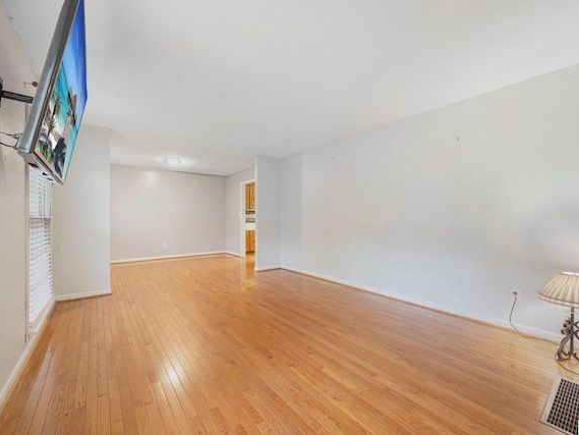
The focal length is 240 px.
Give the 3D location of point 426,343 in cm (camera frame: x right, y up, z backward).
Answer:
(131, -120, -232)

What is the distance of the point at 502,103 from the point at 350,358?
3.09 meters

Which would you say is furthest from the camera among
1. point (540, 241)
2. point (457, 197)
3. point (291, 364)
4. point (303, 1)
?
point (457, 197)

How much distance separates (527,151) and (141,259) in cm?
788

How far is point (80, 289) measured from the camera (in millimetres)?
3608

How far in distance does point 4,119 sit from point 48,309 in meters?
2.40

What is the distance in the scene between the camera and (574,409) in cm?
152

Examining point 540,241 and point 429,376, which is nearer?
point 429,376

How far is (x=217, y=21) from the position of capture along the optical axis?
1.75 metres

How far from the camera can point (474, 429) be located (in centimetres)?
137

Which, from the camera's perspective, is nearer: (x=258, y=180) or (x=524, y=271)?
(x=524, y=271)

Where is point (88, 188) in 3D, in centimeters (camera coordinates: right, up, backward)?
(-297, 42, -362)

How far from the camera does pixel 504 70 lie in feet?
7.67

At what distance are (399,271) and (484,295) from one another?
1.02 meters

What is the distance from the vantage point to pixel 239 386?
1.72 metres

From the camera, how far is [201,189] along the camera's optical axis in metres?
7.69

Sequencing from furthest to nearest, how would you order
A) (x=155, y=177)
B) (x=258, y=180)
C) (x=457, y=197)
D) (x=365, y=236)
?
(x=155, y=177), (x=258, y=180), (x=365, y=236), (x=457, y=197)

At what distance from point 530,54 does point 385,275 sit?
2.89 metres

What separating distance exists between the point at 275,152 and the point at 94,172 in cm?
316

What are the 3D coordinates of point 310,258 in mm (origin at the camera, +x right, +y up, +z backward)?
(441, -844, -5064)

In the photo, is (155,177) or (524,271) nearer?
(524,271)

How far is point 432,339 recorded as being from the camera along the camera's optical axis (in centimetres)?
240

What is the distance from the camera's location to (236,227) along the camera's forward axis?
7.62 meters
